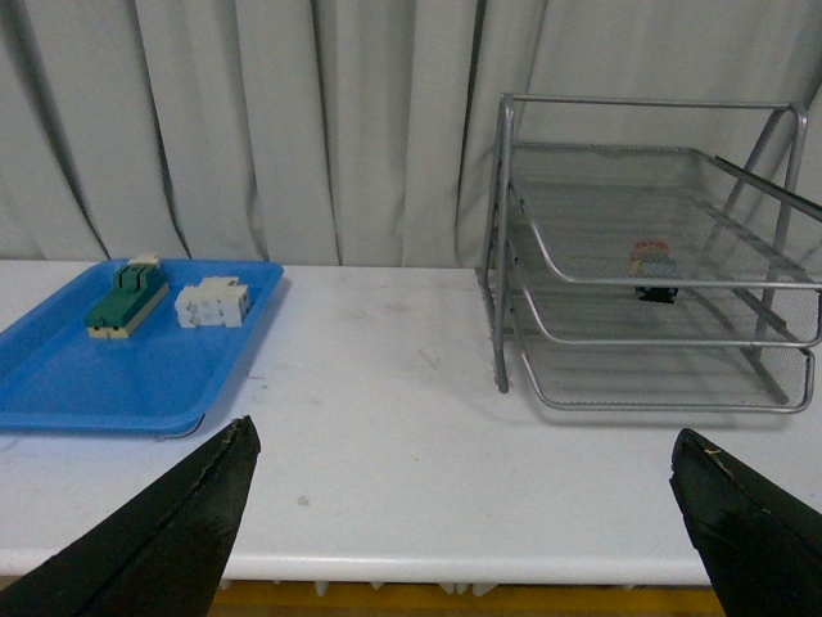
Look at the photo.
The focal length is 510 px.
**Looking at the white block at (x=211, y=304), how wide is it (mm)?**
85

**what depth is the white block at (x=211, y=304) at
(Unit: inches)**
23.8

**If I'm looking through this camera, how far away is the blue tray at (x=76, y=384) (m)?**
0.520

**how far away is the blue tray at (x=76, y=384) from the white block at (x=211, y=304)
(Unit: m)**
0.160

